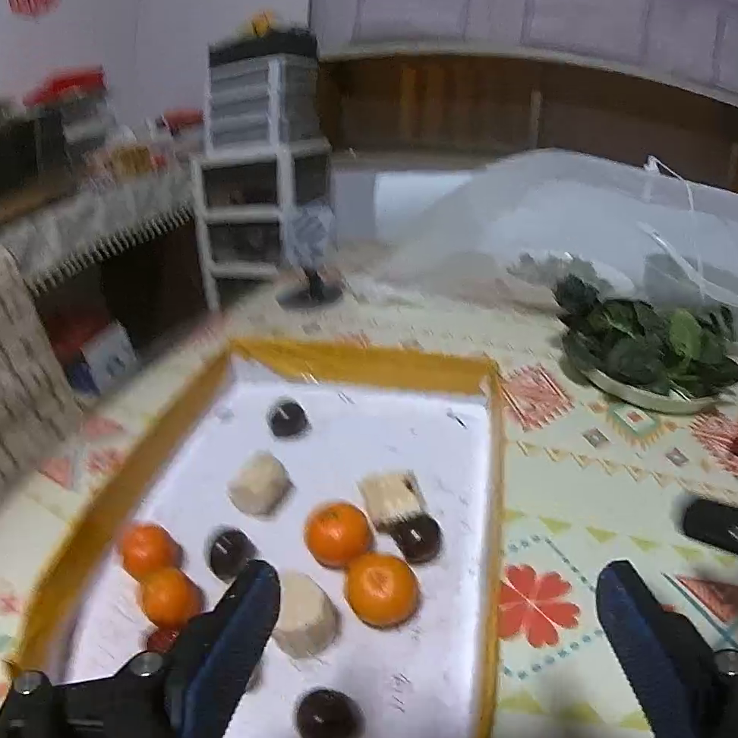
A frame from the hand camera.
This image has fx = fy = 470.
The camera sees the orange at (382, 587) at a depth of 21 centimetres.
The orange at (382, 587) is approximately 4 centimetres in width.
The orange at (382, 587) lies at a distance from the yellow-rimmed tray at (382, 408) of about 18 centimetres.
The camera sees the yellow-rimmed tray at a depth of 37 centimetres.
